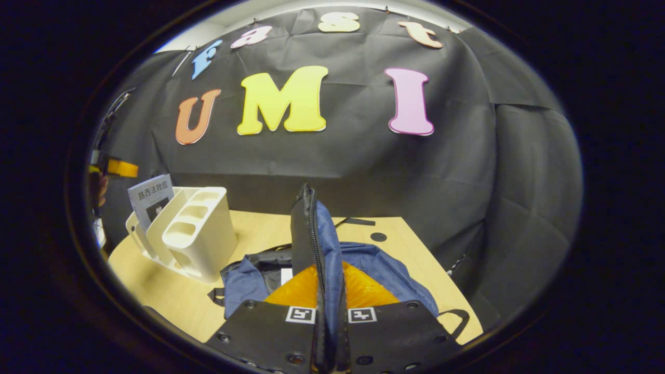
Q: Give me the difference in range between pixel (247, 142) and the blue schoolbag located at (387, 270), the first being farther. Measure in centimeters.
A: Seen from the camera, pixel (247, 142) lies further off than the blue schoolbag located at (387, 270) by about 23.1 cm.
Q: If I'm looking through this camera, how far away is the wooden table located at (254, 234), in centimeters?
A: The wooden table located at (254, 234) appears at a camera distance of 51.9 cm.
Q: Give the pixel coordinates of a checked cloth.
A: I don't see the checked cloth anywhere in the frame.
